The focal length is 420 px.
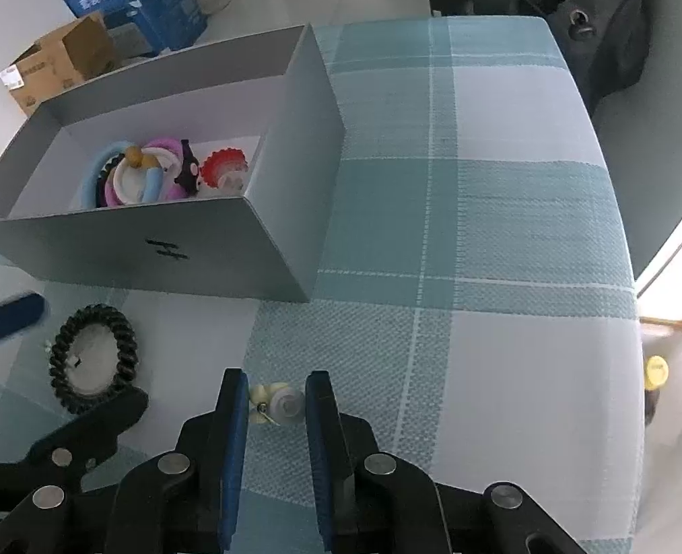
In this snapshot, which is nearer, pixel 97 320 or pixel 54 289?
pixel 97 320

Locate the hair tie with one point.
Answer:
[93,359]

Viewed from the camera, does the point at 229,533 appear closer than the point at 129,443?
Yes

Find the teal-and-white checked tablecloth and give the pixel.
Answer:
(489,241)

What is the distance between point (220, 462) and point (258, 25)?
1.33 metres

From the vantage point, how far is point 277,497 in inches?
4.82

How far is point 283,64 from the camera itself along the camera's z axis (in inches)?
6.48

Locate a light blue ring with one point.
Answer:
(93, 176)

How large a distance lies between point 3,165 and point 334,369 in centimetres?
21.1

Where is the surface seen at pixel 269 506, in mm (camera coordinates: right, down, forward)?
(-21, 76, 121)

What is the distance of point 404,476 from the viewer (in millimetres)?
74

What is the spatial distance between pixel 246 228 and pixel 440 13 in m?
0.95

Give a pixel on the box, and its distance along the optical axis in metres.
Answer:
(159,241), 0.129 metres

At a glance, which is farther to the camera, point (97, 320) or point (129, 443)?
point (97, 320)

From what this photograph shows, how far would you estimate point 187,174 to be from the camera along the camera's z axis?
18.8 centimetres

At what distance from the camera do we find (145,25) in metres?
0.95

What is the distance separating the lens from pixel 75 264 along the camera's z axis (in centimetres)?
16.4

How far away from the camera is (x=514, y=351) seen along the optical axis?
13.0 cm

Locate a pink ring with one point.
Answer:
[166,144]

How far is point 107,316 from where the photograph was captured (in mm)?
160

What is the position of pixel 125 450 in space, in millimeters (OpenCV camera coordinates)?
(-84, 70, 139)

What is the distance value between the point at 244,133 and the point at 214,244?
4.02 inches
